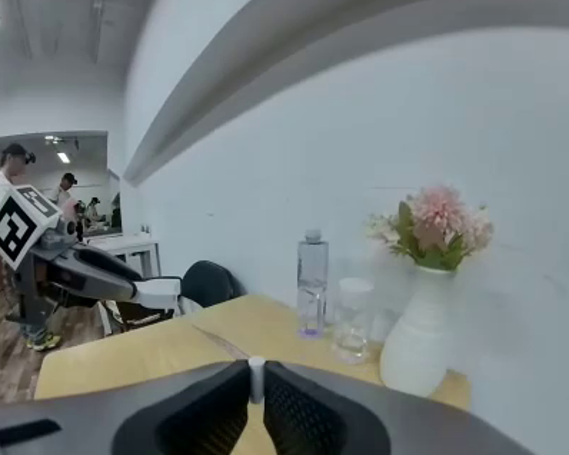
### From this vantage point, how far off is point 426,176, in cm? Reply in plain English.
Depth: 33.6 cm.

### i need the depth for point 229,203
I need it in cm. Reply in plain English.
It's roughly 77.0 cm from the lens.

### Estimate how far from the lens point 177,140 is. I need it in cm. Reply in plain English.
It's roughly 113.0 cm from the lens.

### Give me the range from the camera to point 382,199. I need it in cm. Reply in plain English.
Point 382,199 sits about 39.5 cm away.

### Is the gap between the camera and point 426,397 smaller than 17 cm?
No.

### How far away does point 122,130 sit from the point where this was shot, in cm? Reply in plain English.
It's roughly 232.4 cm from the lens.

### Camera distance of point 298,75, in cm? Reply in plain English.
Maybe 50.6 cm.

### I want to know how far point 426,176 is from point 229,203. I need it in cm. Reply in plain English.
The distance is about 61.6 cm.

